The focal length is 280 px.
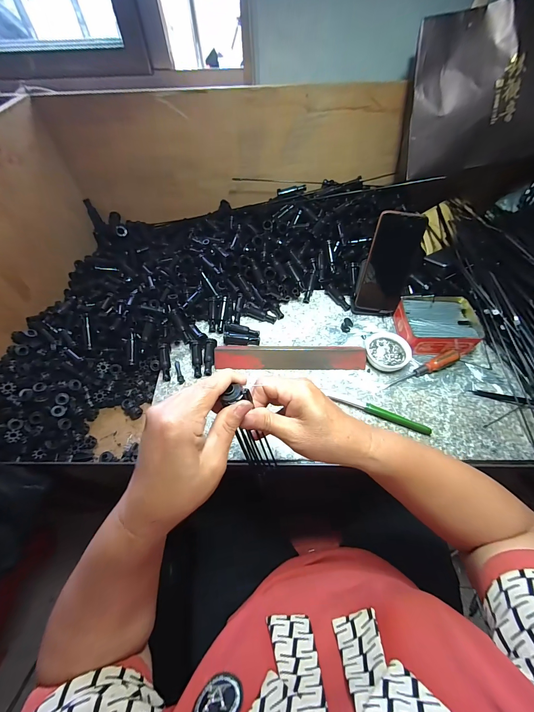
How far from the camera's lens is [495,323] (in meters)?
0.485

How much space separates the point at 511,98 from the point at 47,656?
0.919 m

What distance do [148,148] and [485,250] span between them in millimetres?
746

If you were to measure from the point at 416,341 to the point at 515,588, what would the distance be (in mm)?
339

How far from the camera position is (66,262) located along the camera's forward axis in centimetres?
63.6

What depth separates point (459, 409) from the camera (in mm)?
447

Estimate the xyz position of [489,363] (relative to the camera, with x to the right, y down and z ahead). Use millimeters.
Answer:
(392, 12, 496)

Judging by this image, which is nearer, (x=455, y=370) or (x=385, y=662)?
(x=385, y=662)

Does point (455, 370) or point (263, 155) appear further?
point (263, 155)

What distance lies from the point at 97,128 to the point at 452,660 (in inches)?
37.36

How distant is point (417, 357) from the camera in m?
0.515

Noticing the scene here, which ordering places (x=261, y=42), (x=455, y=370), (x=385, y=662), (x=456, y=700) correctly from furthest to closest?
1. (x=261, y=42)
2. (x=455, y=370)
3. (x=385, y=662)
4. (x=456, y=700)

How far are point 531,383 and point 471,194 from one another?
1.508 ft

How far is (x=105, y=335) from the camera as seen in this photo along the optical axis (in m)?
0.509

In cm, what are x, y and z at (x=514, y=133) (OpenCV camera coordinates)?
(43.8, -39.5, 49.8)

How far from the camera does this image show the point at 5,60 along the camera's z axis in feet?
2.000

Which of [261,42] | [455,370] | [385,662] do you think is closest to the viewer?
[385,662]

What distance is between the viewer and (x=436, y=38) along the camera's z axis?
44.9 centimetres

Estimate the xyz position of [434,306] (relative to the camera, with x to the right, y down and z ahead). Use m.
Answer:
(0.316, -0.093, 0.530)

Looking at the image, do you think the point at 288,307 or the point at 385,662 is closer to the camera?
the point at 385,662

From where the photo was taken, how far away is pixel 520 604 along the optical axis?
0.216 metres

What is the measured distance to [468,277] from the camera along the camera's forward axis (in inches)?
20.61

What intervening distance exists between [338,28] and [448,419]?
2.378ft
